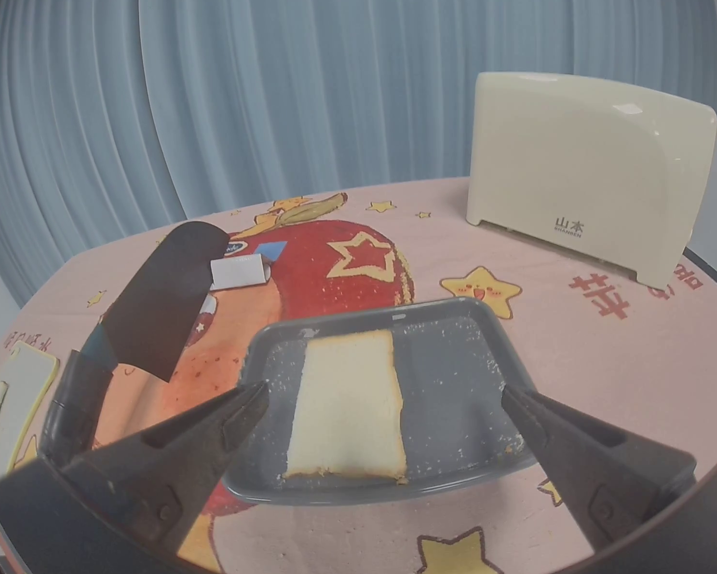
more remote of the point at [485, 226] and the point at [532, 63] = The point at [532, 63]
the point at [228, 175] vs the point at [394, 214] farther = The point at [228, 175]
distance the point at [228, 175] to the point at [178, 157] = 216 millimeters
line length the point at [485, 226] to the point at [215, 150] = 954 millimeters
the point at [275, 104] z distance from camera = 698 millimeters
